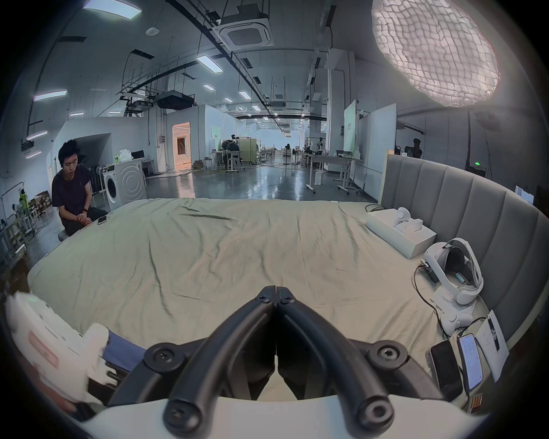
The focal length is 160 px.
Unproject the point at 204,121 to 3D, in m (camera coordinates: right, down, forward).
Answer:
(-3.013, -4.271, 5.831)

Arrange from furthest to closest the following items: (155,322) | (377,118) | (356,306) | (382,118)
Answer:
(377,118)
(382,118)
(356,306)
(155,322)

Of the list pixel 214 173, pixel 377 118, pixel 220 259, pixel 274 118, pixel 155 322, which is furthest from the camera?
pixel 274 118

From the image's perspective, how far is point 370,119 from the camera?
2.693m

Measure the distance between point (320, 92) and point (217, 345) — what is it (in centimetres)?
795.9

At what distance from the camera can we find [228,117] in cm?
650.0

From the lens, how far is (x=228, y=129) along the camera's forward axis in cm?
666.0

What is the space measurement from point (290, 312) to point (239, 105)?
28.273 ft

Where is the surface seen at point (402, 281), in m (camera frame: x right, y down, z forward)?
(0.372, 0.180, 0.357)

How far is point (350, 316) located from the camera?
28.7 cm

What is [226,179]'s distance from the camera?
445.3cm

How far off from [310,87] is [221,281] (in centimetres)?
812.7

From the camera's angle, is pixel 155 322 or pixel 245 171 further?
pixel 245 171

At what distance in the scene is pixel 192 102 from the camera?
549.5cm

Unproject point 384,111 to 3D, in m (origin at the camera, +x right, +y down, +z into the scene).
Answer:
(1.958, -1.934, 2.031)

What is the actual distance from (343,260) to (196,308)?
0.427m

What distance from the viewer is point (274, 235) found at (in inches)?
23.76

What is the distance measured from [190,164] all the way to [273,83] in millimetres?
5408

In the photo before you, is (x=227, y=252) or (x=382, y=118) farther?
(x=382, y=118)

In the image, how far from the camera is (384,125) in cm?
213.1

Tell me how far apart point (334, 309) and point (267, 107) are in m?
8.113

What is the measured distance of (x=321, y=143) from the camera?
6.253m

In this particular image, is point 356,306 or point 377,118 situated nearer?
point 356,306
